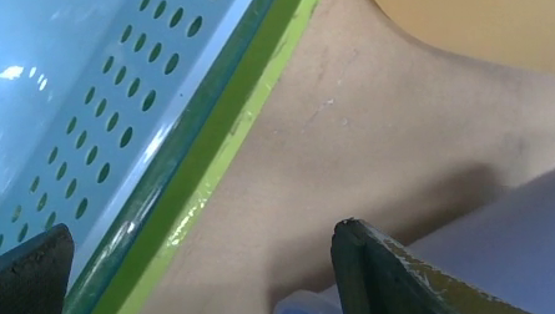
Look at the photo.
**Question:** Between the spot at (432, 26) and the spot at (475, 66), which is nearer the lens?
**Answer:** The spot at (432, 26)

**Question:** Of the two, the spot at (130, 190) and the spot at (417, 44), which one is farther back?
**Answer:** The spot at (417, 44)

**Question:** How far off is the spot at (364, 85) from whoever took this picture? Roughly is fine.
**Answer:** 14 in

